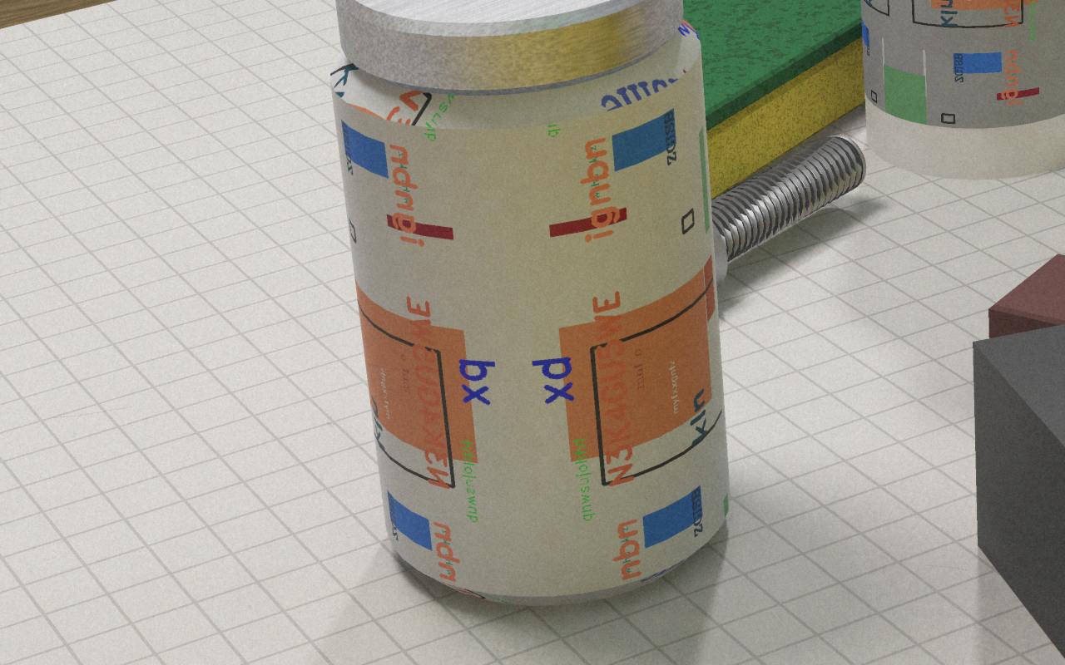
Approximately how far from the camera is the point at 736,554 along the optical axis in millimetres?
644

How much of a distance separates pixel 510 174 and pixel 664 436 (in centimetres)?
7.1

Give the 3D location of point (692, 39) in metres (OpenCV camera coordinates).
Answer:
(0.032, -0.059, 0.607)

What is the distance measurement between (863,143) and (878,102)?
0.02 m

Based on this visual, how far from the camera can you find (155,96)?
0.92m

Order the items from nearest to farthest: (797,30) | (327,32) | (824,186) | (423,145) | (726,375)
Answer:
(423,145) → (726,375) → (824,186) → (797,30) → (327,32)

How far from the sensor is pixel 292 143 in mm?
875

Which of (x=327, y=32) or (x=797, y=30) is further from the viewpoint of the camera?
(x=327, y=32)

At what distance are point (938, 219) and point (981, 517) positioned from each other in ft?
0.56

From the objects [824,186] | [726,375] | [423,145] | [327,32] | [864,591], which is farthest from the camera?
[327,32]

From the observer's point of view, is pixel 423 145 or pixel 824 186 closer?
pixel 423 145

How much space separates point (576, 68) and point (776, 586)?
12.5cm

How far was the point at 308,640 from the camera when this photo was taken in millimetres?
628

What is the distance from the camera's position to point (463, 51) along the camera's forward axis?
1.886 feet

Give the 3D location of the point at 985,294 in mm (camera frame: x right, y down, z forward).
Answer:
(113, -9, 747)

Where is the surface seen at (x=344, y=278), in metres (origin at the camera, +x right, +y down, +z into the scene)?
(-0.049, -0.014, 0.788)

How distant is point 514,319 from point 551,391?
0.058ft

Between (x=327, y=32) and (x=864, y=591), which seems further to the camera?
(x=327, y=32)

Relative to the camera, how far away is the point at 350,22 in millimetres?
591

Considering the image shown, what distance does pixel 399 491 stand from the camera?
0.63 meters

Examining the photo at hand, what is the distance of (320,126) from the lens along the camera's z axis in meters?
0.89

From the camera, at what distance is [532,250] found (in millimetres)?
589
